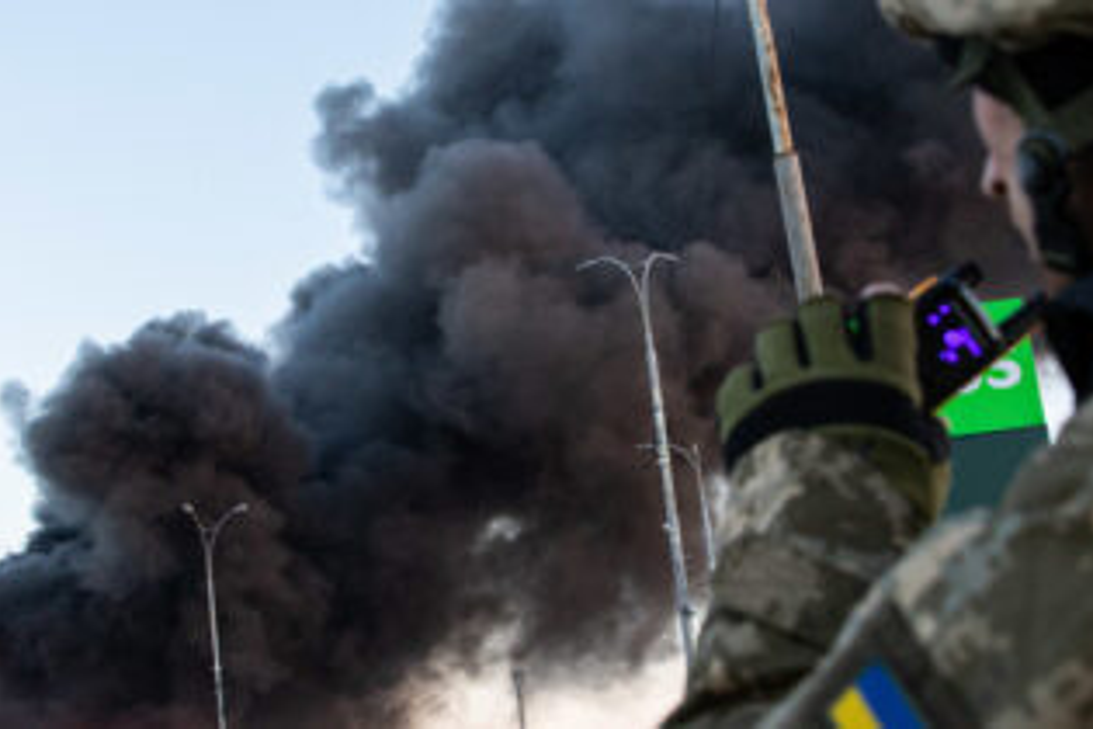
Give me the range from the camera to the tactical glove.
1.38m
